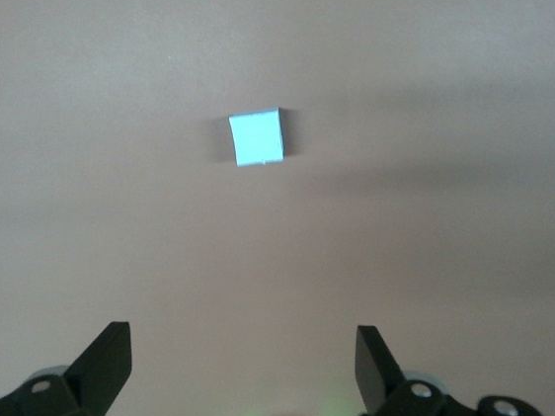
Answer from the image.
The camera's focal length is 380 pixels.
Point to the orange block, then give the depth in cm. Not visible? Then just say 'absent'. absent
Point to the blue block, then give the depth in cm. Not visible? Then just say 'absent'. [257, 136], 48.2 cm
